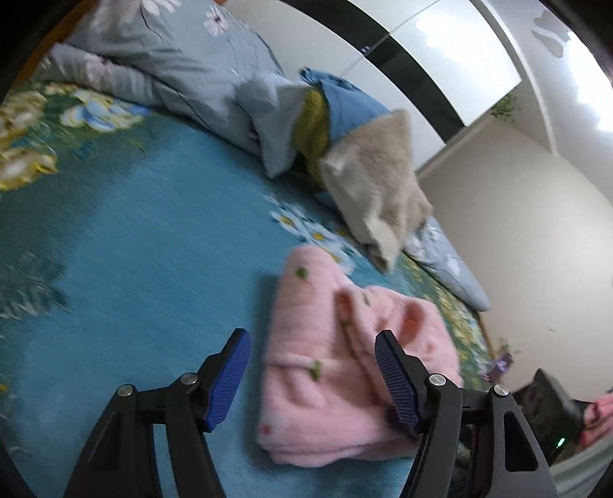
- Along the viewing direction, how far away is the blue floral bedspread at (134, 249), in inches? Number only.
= 6.7
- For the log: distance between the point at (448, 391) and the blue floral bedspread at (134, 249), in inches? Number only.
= 9.5
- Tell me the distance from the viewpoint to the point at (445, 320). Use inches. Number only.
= 23.0
